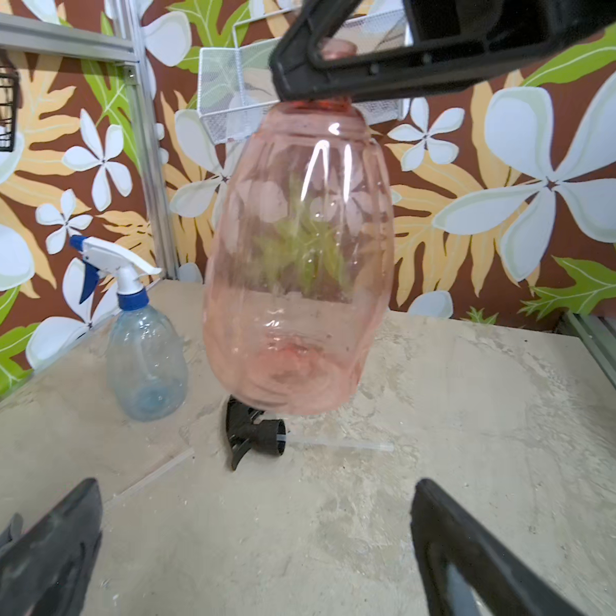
> how far to strafe and how far to raise or lower to aim at the translucent orange-red spray bottle
In m, please.
0.016 m right and 0.044 m up should do it.
> The black nozzle closer than 0.2 m to the fingertips?
No.
